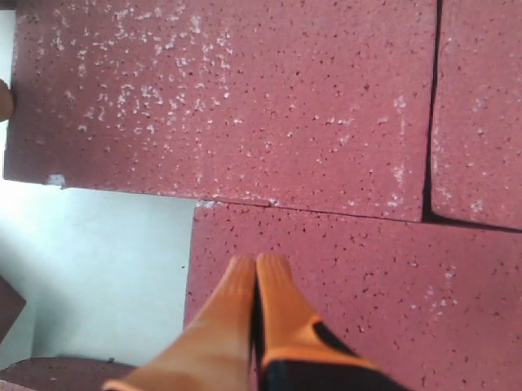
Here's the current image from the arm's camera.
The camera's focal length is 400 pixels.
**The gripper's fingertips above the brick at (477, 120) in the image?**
No.

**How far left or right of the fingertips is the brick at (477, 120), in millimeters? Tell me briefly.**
Best guess: 97 millimeters right.

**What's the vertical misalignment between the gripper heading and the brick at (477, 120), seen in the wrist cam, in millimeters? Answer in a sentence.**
I'd say 34 millimeters up.

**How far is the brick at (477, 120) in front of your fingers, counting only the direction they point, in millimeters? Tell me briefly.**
72 millimeters along the approach axis.

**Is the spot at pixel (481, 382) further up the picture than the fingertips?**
No.

